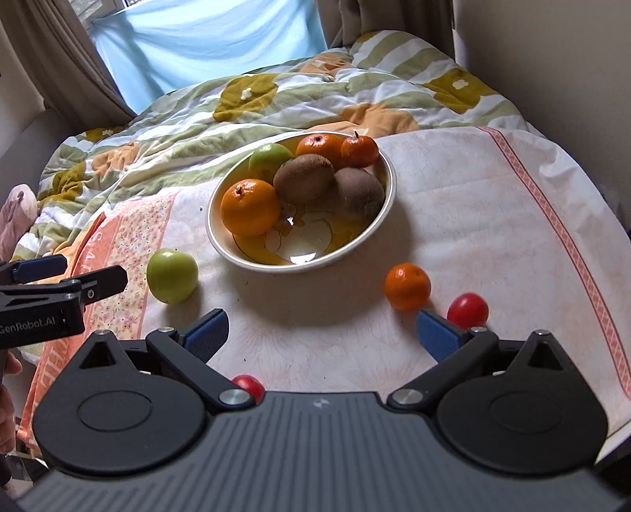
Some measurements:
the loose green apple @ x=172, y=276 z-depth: 9.9 inches.
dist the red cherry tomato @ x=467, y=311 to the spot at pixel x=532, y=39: 38.5 inches.
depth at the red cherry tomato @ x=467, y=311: 7.5 inches.
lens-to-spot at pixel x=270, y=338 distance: 9.4 inches.
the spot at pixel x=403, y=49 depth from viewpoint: 33.8 inches.
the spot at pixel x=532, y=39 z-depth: 22.5 inches.
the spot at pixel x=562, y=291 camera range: 7.7 inches.
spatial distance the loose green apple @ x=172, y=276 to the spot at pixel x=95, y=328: 6.6 inches.
